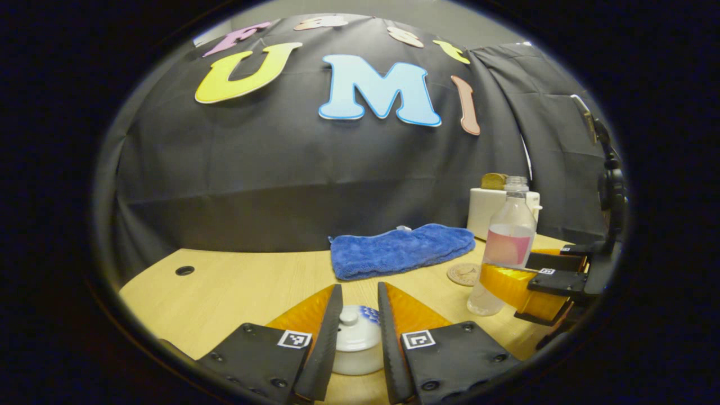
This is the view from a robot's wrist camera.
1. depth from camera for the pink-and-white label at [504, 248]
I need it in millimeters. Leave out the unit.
152
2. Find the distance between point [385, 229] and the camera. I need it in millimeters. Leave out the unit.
518
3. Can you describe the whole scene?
A wide fisheye view shows a table holding a blue towel, a clear bottle, a round coaster and a small white lidded pot between two gripper jaws. Another gripper reaches in from the right, next to the bottle. Behind the table hangs dark cloth decorated with large colorful letters.
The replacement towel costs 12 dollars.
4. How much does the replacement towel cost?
12 dollars
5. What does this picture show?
A gripper's jaws are on either side of a small white lidded container on a table, with a towel, a bottle and a second gripper nearby.
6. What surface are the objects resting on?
A light wooden tabletop
